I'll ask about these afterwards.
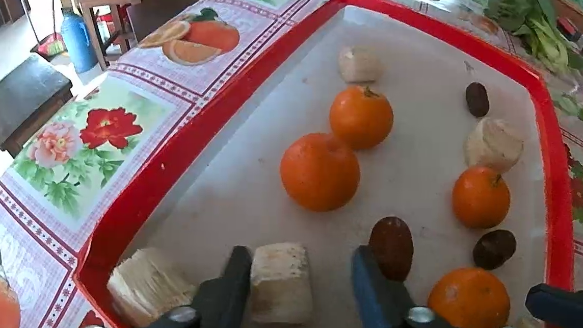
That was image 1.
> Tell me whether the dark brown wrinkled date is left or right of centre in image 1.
Right.
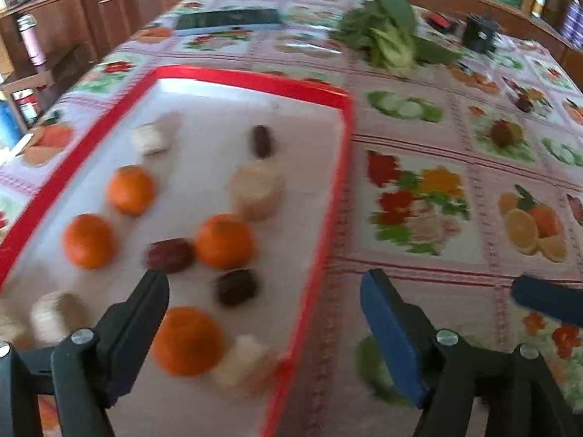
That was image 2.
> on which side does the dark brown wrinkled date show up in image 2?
Left.
